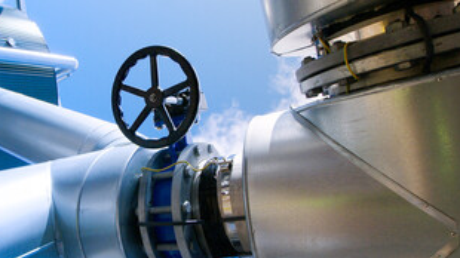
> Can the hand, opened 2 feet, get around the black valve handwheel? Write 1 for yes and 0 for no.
1
